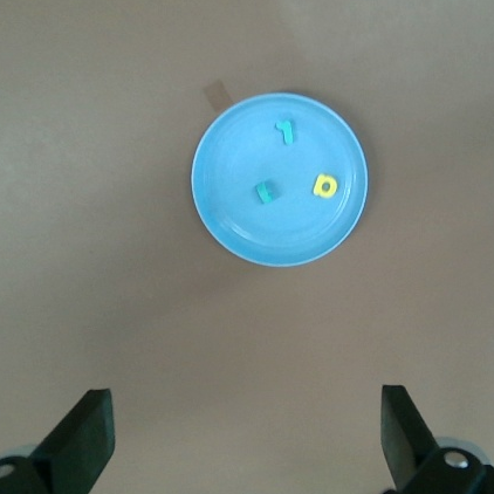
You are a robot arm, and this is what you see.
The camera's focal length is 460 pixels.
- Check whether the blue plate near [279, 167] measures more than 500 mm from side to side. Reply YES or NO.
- NO
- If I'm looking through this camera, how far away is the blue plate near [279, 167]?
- 523 mm
